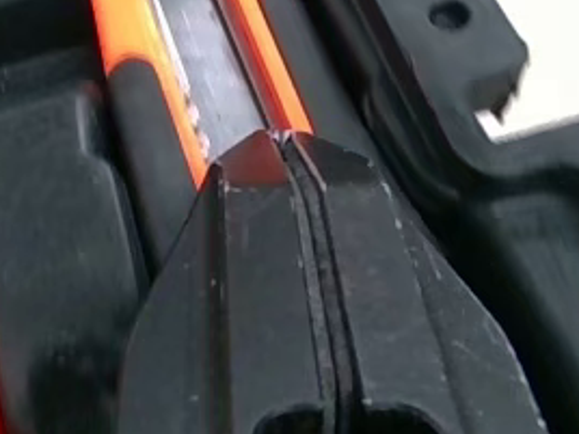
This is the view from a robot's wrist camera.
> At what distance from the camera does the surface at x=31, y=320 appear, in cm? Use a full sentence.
In this image, the depth of the surface at x=31, y=320 is roughly 10.1 centimetres.
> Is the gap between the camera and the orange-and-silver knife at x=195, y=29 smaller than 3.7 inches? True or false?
False.
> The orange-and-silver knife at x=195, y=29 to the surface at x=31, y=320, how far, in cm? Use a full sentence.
The orange-and-silver knife at x=195, y=29 and the surface at x=31, y=320 sit about 4.7 centimetres from each other.
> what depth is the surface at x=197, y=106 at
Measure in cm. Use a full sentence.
The range from the camera to the surface at x=197, y=106 is 11.5 centimetres.
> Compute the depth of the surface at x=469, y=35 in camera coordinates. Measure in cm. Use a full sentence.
In camera coordinates, the surface at x=469, y=35 has a depth of 10.6 centimetres.
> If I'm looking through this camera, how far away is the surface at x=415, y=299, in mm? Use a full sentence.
Looking through the camera, the surface at x=415, y=299 is about 70 millimetres away.
